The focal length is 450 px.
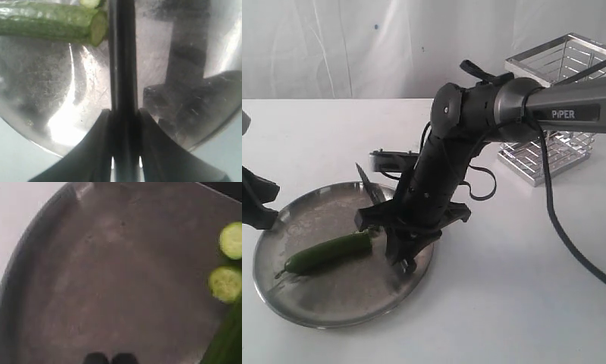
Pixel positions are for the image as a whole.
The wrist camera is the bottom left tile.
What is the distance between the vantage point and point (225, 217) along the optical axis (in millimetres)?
285

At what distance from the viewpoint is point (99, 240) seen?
279mm

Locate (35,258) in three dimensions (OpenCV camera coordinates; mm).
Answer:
(-51, -9, 271)

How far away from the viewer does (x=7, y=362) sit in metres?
0.24

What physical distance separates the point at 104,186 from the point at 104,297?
0.08 metres

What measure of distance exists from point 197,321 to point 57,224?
10.3cm

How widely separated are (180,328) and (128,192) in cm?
9.6

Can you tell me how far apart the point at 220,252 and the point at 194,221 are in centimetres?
2.6

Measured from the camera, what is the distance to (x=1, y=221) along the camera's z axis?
28.6 cm

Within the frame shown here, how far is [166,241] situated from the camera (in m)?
0.28

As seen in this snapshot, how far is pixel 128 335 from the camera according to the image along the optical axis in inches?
9.90

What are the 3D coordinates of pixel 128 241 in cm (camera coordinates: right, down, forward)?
(0.5, -1.9, 27.8)

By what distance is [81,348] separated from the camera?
249mm

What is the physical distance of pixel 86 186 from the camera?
0.966 ft
